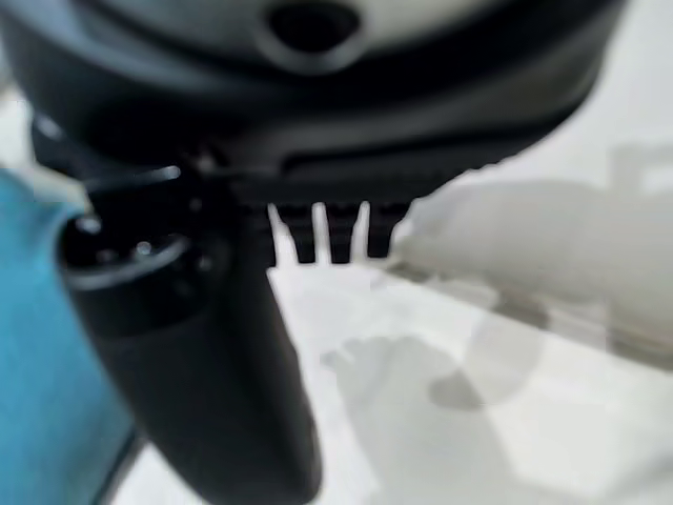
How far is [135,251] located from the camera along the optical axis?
0.054 metres

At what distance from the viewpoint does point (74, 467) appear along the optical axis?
243 millimetres

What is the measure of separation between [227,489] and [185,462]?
1.6 cm

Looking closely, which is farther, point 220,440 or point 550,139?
point 550,139

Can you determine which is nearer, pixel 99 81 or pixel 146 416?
pixel 99 81

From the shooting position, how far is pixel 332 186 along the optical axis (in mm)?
64

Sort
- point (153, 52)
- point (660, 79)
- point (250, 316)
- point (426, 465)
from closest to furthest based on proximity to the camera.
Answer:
point (153, 52)
point (250, 316)
point (660, 79)
point (426, 465)

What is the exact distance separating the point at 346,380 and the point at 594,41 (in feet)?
0.691

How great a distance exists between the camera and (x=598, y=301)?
15.2cm

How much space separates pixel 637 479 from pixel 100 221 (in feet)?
0.677

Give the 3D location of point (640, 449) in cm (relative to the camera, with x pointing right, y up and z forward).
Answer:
(13.0, -8.0, 13.2)

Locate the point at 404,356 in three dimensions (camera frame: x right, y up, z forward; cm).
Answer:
(4.5, -6.1, 20.6)

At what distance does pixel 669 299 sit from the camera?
5.25 inches

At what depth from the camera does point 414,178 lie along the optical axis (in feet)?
0.208

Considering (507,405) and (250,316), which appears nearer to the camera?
(250,316)

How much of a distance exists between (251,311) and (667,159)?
6.43 inches

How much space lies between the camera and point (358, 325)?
0.235 meters

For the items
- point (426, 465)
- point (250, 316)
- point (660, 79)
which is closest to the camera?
point (250, 316)

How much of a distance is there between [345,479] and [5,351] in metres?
0.246

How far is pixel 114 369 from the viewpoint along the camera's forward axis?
0.055m

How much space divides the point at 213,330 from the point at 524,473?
0.169 metres

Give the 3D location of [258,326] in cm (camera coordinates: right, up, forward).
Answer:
(-1.5, -1.3, 6.3)

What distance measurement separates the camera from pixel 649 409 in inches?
5.38
